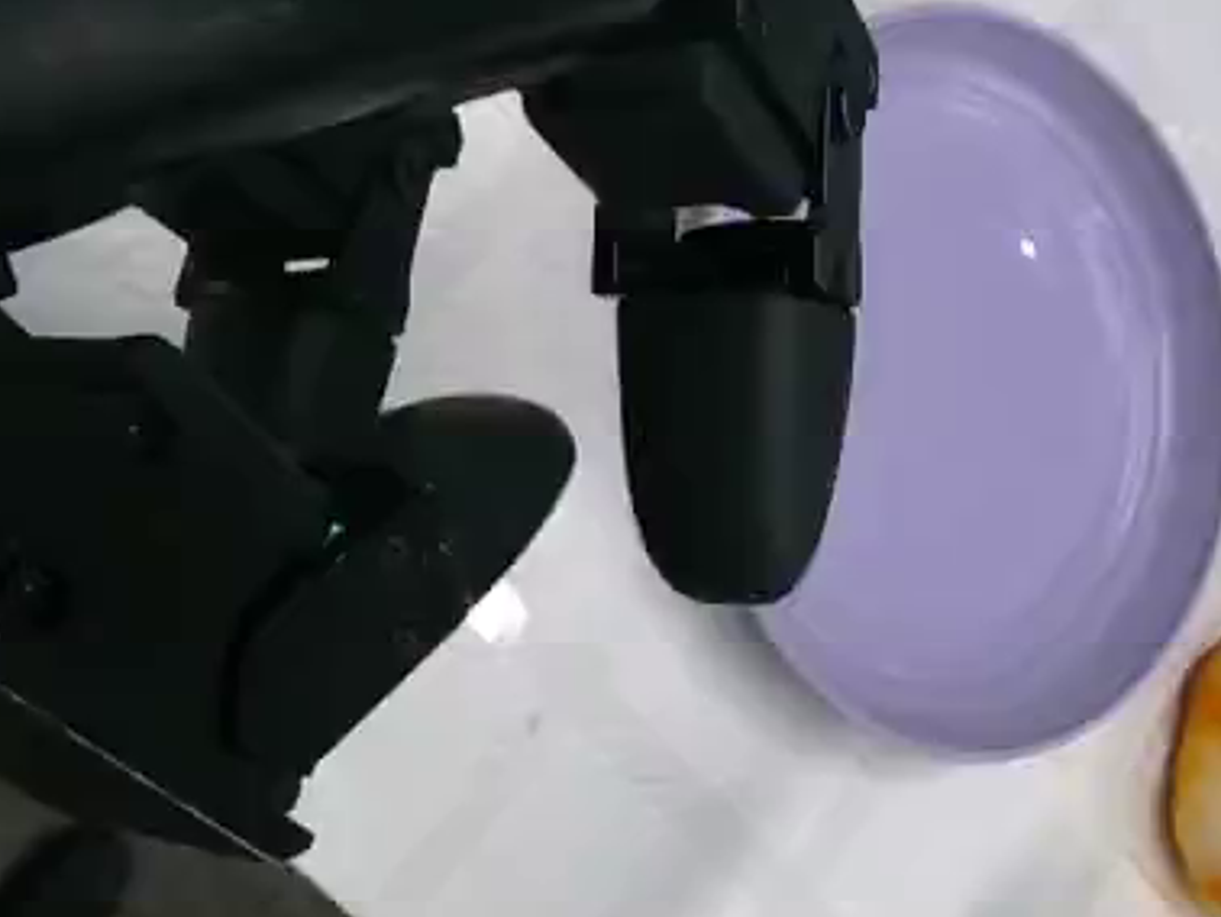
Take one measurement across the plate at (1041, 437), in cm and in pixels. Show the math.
Physical size ≈ 19.1 cm
Edges: (956, 750), (1090, 65)
Size in the image = √((1090 − 956)² + (750 − 65)²) = 698 px
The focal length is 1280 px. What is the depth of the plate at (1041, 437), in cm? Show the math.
Depth = focal length × physical size ÷ size in the image = 1280 × 19.1 ÷ 698 = 35.0 cm
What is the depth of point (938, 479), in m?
0.34
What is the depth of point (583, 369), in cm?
29.5
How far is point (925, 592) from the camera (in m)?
0.34
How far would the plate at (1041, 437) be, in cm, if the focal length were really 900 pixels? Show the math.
Depth = focal length × physical size ÷ size in the image = 900 × 19.1 ÷ 698 = 24.6 cm
